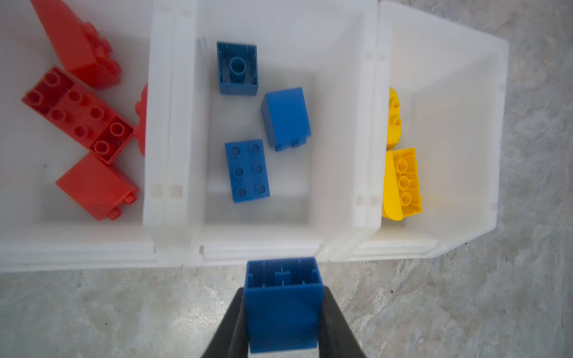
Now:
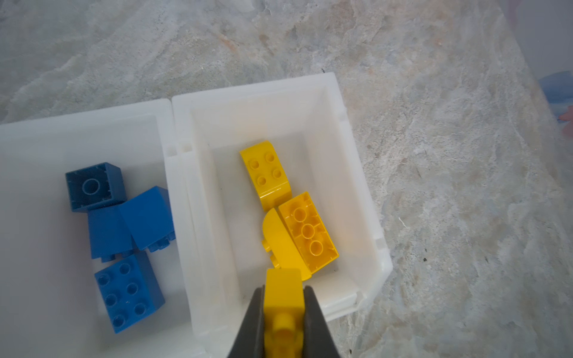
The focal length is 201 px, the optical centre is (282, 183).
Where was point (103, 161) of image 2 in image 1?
[254, 43]
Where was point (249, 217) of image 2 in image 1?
hidden
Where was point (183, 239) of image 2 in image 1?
[362, 140]
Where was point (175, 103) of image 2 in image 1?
[383, 8]
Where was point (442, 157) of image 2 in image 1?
[508, 165]
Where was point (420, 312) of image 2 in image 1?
[448, 280]
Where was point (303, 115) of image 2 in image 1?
[440, 76]
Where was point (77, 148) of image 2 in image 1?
[262, 14]
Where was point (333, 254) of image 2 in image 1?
[416, 209]
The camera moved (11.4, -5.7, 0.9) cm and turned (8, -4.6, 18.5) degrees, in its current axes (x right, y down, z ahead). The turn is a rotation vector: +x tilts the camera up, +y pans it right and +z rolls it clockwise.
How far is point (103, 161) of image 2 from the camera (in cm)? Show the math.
Same point in image 1: (254, 43)
Lens distortion: small, but non-square pixels can throw off triangulation
Depth by eye ≈ 17.2 cm
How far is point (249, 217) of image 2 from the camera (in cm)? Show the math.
Same point in image 1: hidden, so can't triangulate
Depth by eye ≈ 20.3 cm
